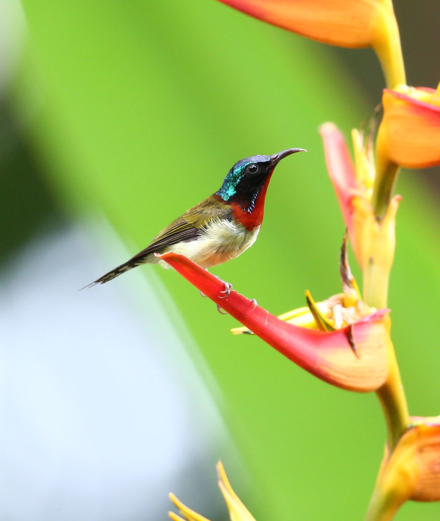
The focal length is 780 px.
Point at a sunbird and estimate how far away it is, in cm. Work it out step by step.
Pixel: (215, 220)
Edges: (87, 286), (304, 151)
Size in pixels = sqrt((304 - 87)^2 + (286 - 151)^2) = 256 px
Physical size: about 11.2 cm
Depth = focal length * physical size / size in pixels = 780 * 11.2 / 256 = 34.1 cm
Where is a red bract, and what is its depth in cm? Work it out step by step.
Pixel: (306, 340)
Edges: (158, 255), (387, 372)
Size in pixels = sqrt((387 - 158)^2 + (372 - 255)^2) = 257 px
Physical size: about 9.1 cm
Depth = focal length * physical size / size in pixels = 780 * 9.1 / 257 = 27.6 cm
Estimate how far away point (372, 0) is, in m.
0.296
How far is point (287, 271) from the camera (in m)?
0.415
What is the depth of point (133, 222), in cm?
40.1
